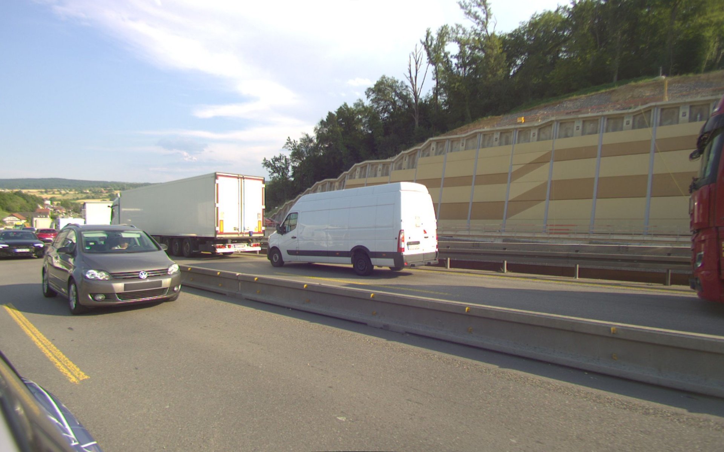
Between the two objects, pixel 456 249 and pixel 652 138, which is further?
pixel 652 138

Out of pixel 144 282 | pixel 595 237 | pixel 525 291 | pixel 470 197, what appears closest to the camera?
pixel 144 282

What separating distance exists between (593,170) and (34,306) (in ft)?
166

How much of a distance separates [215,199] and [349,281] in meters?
8.91

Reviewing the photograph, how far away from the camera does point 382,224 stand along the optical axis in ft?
35.6

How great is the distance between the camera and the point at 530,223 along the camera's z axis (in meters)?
47.5

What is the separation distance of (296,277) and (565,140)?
45947mm

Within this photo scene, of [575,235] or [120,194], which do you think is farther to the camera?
[575,235]

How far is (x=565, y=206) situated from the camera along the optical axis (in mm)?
45299

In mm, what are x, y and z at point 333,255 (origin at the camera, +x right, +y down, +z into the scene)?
(-751, 985, 12167)

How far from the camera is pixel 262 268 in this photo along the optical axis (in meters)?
14.3

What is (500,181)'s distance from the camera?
5070cm

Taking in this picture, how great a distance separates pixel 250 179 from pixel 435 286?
11790 millimetres

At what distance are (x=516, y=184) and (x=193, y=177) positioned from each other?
4264 cm

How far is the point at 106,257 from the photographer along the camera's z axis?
7.49m

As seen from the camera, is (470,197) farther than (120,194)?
Yes

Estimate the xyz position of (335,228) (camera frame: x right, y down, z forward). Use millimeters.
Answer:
(-694, 125, 12121)

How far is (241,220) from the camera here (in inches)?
701

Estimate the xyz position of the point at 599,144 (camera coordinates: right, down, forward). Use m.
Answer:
(28.54, -9.21, 44.11)

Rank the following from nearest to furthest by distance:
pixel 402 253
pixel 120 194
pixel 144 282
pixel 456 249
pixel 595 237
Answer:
1. pixel 144 282
2. pixel 402 253
3. pixel 456 249
4. pixel 120 194
5. pixel 595 237

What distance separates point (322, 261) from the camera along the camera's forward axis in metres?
12.5

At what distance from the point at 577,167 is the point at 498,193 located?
9.59 meters

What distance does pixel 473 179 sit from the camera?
2101 inches
